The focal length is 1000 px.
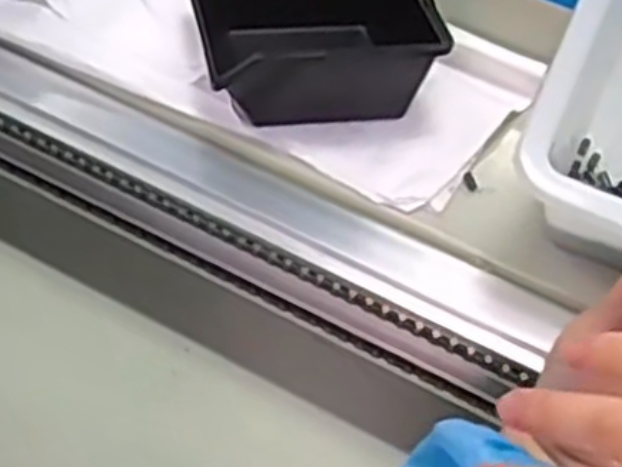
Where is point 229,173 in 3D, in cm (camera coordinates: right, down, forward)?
(-4.6, -3.4, 55.6)

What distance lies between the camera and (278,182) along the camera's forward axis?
0.557m

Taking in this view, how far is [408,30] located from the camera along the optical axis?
643 millimetres

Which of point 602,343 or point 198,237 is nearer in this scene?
point 602,343

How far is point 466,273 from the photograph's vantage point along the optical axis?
52.8 cm

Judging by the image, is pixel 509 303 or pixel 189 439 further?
pixel 189 439

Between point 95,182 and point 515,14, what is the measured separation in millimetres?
287

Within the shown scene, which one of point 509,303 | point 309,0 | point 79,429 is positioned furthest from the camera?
point 309,0

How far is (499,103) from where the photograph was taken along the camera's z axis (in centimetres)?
61.4

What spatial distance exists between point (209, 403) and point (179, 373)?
2.6 centimetres

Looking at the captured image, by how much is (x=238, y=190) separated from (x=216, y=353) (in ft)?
0.372

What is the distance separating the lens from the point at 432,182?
563mm

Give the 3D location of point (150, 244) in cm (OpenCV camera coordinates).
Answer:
(-9.3, 0.7, 57.4)

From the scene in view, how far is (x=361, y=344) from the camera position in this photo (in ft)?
1.782

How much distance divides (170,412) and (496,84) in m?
0.283

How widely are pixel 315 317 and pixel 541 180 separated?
0.150 meters

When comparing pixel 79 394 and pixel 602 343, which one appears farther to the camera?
pixel 79 394

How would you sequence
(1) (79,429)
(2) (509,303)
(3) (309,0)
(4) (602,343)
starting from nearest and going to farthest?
(4) (602,343) < (2) (509,303) < (1) (79,429) < (3) (309,0)

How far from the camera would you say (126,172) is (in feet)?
1.809

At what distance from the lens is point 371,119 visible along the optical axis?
593 millimetres

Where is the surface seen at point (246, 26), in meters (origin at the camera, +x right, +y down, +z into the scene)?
(-0.041, -0.131, 0.630)

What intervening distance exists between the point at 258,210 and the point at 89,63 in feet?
0.473

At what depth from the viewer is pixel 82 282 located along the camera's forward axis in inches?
24.61
